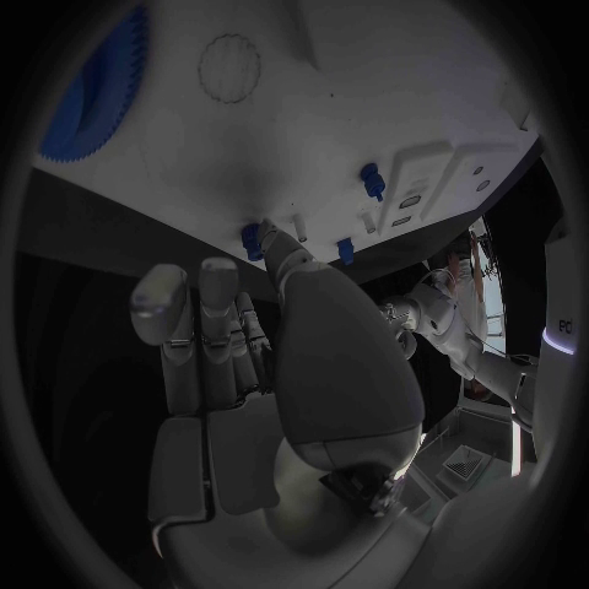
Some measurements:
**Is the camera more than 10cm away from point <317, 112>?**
No

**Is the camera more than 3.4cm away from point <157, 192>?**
Yes

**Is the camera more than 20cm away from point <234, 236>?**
No

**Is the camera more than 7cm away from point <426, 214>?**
Yes

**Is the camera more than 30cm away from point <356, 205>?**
No

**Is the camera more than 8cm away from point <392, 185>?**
Yes

